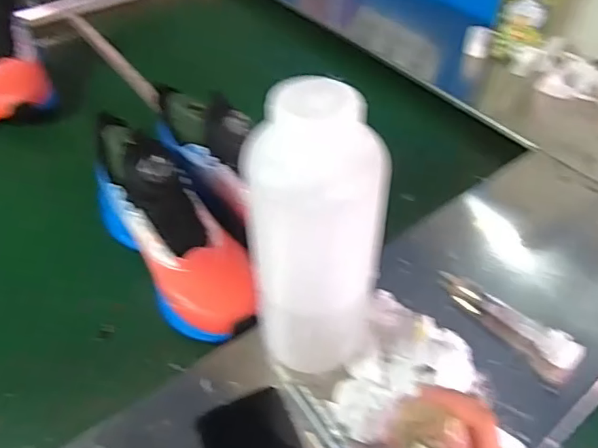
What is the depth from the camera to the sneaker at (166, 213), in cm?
52.6
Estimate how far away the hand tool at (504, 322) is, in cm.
49.6
